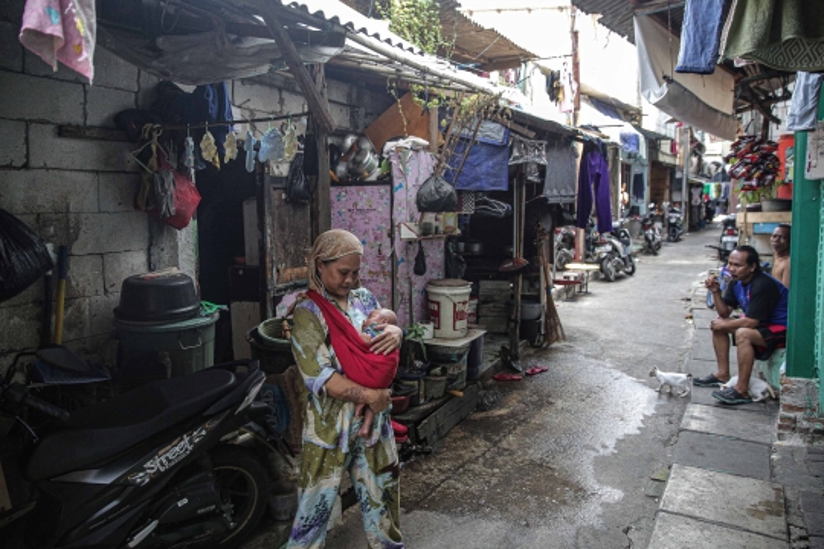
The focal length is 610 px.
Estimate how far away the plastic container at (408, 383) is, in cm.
614.5
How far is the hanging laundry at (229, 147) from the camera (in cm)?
525.0
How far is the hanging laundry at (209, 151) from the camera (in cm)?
514.5
